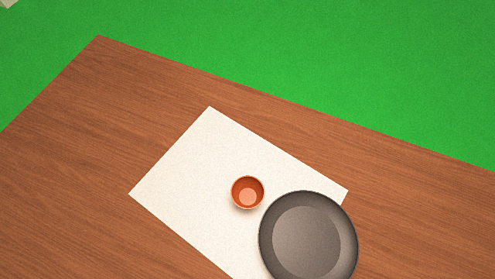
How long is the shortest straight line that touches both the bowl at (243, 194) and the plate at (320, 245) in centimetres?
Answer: 1.9
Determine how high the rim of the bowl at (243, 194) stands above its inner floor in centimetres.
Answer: 4.1
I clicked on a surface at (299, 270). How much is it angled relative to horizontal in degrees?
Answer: 0
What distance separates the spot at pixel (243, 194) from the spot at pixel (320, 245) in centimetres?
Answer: 21.2
